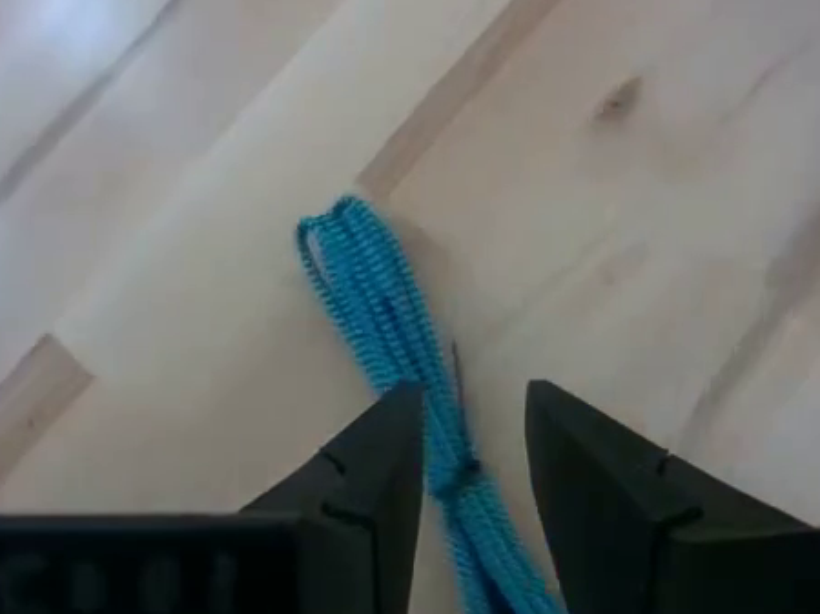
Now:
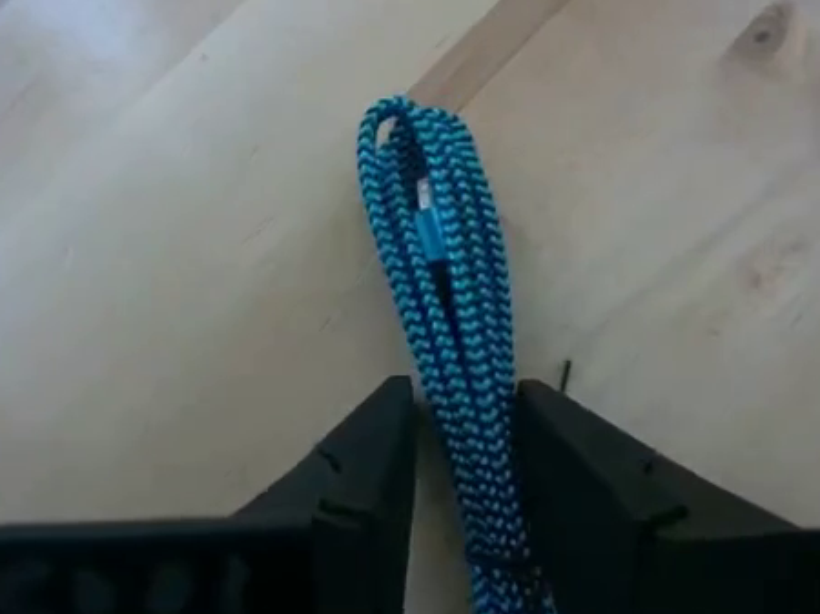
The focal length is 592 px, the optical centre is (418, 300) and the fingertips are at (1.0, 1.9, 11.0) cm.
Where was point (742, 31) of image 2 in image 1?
[601, 101]
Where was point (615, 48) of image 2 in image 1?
[513, 119]
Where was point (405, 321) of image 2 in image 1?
[355, 344]
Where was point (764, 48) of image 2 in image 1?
[617, 113]
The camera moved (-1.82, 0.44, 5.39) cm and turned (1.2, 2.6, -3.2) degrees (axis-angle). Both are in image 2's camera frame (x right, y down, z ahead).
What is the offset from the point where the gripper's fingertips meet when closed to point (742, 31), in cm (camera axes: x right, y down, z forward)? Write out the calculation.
Match in image 1: (601, 101)
Lens distortion: small
Corrected for the turn = (601, 101) rotated by (-1.2, -2.6, 3.2) degrees = (581, 127)
Disparity in x = 581 − 742 = -161 px
Pixels from centre = 581 − 418 = 163 px
Depth = (focal length × move right − pixels from centre × move ahead) / disparity = (592 × (-1.82) − 163 × 5.39) / (-161) = (-1077.44 − 878.57) / (-161) = -1956.01 / (-161) = 12.1 cm
Right of the camera = (x − centre x) × depth / focal length = (742 − 418) × 12.1 / 592 = 6.6 cm
Down from the camera = (y − centre y) × depth / focal length = (31 − 300) × 12.1 / 592 = -5.5 cm
Offset = (right, down, depth) − fingertips = (6.6, -5.5, 12.1) − (1.0, 1.9, 11.0) = (5.6, -7.4, 1.1) cm
Would the fingertips close on that exact spot? no
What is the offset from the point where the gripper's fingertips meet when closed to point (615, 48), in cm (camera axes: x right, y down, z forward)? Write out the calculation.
Match in image 1: (513, 119)
Lens distortion: small
Corrected for the turn = (513, 119) rotated by (-1.2, -2.6, 3.2) degrees = (495, 138)
Disparity in x = 495 − 615 = -120 px
Pixels from centre = 495 − 418 = 77 px
Depth = (focal length × move right − pixels from centre × move ahead) / disparity = (592 × (-1.82) − 77 × 5.39) / (-120) = (-1077.44 − 415.03) / (-120) = -1492.47 / (-120) = 12.4 cm
Right of the camera = (x − centre x) × depth / focal length = (615 − 418) × 12.4 / 592 = 4.1 cm
Down from the camera = (y − centre y) × depth / focal length = (48 − 300) × 12.4 / 592 = -5.3 cm
Offset = (right, down, depth) − fingertips = (4.1, -5.3, 12.4) − (1.0, 1.9, 11.0) = (3.1, -7.2, 1.4) cm
Would the fingertips close on that exact spot? no
